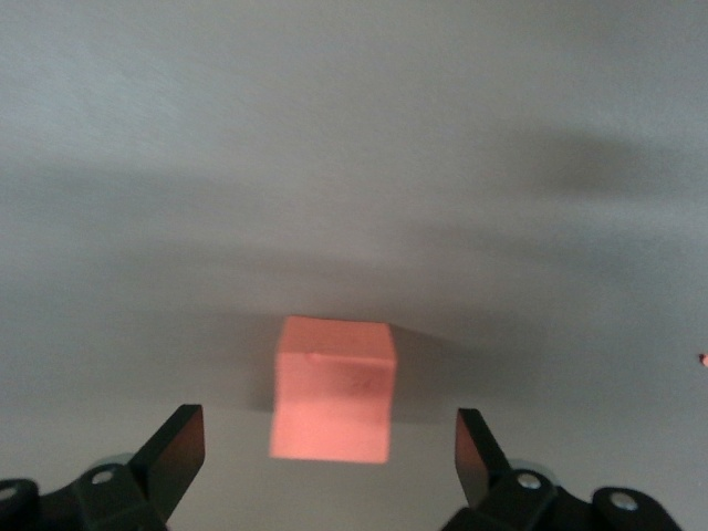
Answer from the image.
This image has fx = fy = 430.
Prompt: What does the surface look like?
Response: It is a plain, smooth grey surface with soft shadows.

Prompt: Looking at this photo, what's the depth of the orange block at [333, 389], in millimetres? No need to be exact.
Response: The orange block at [333, 389] appears at a camera distance of 222 mm.

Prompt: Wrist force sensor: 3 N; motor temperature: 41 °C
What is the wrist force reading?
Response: The wrist force reading is 3 N.

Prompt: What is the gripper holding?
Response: The gripper isn't holding anything; its fingers are open.

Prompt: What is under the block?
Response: The grey surface

